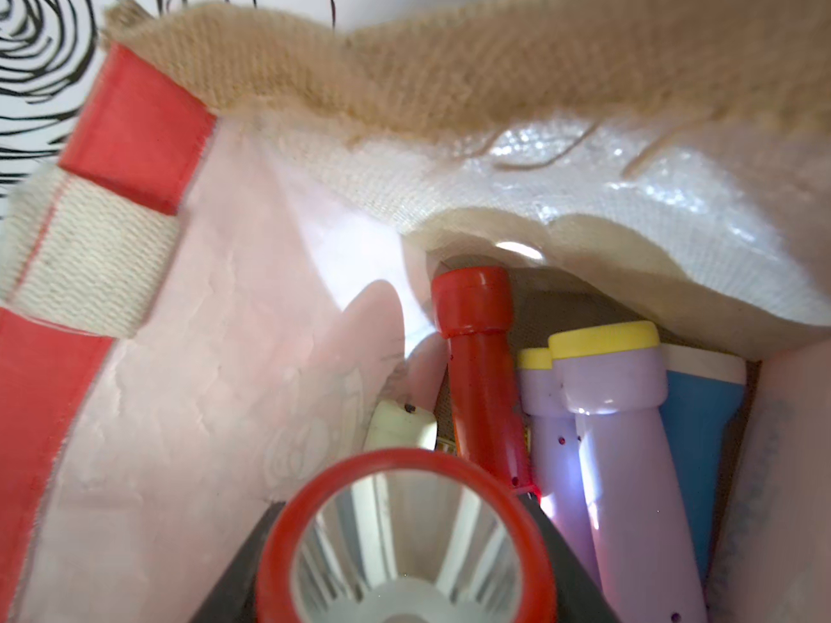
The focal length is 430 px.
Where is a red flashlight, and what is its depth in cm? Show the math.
Location: (474, 307)
Edges: (450, 386), (515, 377)
Apparent span = sqrt((515 - 450)^2 + (386 - 377)^2) = 66 px
True span: about 3.5 cm
Distance from the camera = focal length * true span / apparent span = 430 * 3.5 / 66 = 22.8 cm
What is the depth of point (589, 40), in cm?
5.2
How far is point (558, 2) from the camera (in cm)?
4.9
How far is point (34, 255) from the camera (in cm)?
11.5
